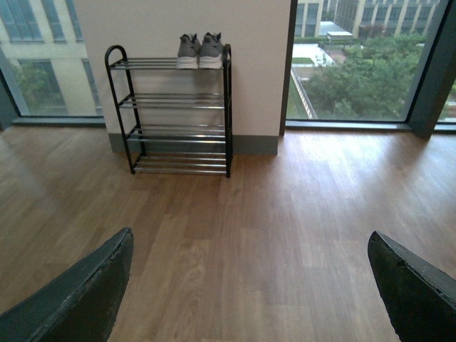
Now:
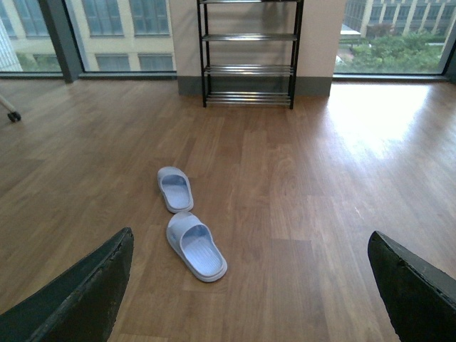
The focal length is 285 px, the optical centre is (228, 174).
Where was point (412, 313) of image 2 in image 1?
on the gripper
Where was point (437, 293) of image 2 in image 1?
on the gripper
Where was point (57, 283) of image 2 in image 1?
on the gripper
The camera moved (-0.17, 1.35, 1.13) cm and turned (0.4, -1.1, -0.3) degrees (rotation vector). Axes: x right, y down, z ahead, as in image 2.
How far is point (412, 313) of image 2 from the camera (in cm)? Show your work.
In image 1: it moves with the camera, so can't triangulate
Depth by eye ≈ 7.9 cm
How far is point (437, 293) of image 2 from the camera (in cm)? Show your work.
In image 1: it moves with the camera, so can't triangulate
Depth by eye ≈ 7.0 cm
